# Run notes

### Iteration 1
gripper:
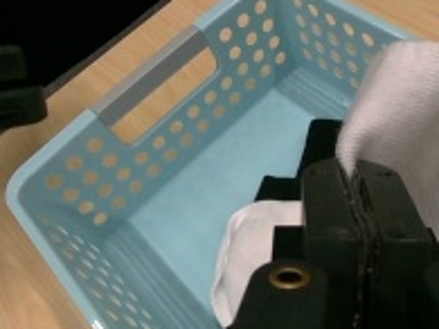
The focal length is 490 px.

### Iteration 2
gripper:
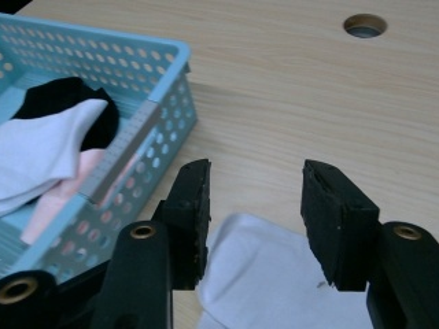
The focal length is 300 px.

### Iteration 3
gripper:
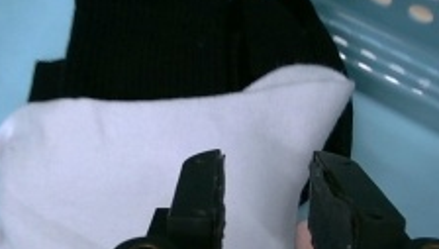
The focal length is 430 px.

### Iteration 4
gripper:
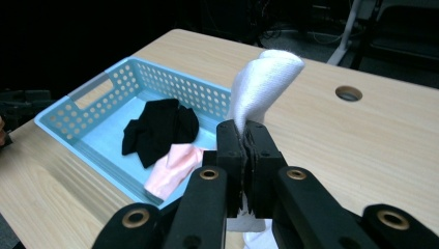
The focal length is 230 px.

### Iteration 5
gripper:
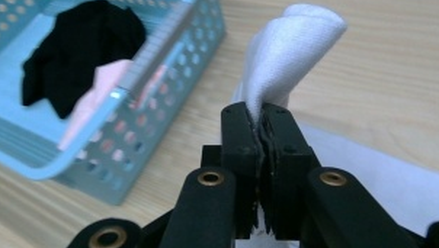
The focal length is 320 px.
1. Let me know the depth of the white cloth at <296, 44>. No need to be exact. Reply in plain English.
Along the camera's viewing axis, the white cloth at <296, 44> is 0.11 m out.
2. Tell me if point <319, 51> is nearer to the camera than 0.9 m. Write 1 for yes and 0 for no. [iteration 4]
0
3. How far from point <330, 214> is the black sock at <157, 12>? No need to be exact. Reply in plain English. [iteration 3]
Going straight from the black sock at <157, 12> to point <330, 214> covers 0.12 m.
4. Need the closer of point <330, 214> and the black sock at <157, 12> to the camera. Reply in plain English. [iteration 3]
Of point <330, 214> and the black sock at <157, 12>, the one in front from the camera's view is point <330, 214>.
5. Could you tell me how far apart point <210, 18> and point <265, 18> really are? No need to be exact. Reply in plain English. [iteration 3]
The vector from point <210, 18> to point <265, 18> has a length of 0.02 m.
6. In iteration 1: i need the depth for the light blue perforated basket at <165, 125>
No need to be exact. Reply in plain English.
Relative to the camera, the light blue perforated basket at <165, 125> sits at a depth of 0.32 m.
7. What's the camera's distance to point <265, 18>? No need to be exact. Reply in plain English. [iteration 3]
From the look of it, point <265, 18> is 0.16 m from the camera.
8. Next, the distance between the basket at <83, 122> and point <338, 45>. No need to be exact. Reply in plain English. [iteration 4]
The segment joining the basket at <83, 122> and point <338, 45> has a length of 1.82 m.
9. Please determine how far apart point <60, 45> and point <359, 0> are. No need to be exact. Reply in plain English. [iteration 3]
Taking depth into account, point <60, 45> and point <359, 0> are 0.14 m apart.
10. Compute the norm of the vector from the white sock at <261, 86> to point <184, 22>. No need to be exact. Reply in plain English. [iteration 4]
The Euclidean distance from the white sock at <261, 86> to point <184, 22> measures 1.62 m.
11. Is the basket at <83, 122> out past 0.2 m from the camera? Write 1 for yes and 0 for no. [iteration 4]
1
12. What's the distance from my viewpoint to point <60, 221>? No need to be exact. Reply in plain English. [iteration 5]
The distance from the camera to point <60, 221> is 0.25 m.
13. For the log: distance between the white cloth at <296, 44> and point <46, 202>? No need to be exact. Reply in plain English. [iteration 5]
Straight-line distance, the white cloth at <296, 44> to point <46, 202>: 0.24 m.
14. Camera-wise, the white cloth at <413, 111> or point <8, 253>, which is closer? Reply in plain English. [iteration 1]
The white cloth at <413, 111> and point <8, 253> differ in depth, and the closer of them is the white cloth at <413, 111>.
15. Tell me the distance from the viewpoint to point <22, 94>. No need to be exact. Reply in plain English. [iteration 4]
Measured from the camera, point <22, 94> is 0.44 m away.
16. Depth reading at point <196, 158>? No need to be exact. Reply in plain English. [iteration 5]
Relative to the camera, point <196, 158> sits at a depth of 0.25 m.
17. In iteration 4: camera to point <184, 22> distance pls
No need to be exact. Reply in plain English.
From where the picture was taken, point <184, 22> is about 1.55 m away.
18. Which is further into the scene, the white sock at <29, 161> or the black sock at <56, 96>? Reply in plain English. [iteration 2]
When the white sock at <29, 161> and the black sock at <56, 96> are compared by camera distance, the farther is the black sock.
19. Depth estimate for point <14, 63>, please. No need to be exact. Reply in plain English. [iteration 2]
From the look of it, point <14, 63> is 0.39 m from the camera.
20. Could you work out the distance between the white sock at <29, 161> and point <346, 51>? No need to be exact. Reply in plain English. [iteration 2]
Going straight from the white sock at <29, 161> to point <346, 51> covers 0.34 m.
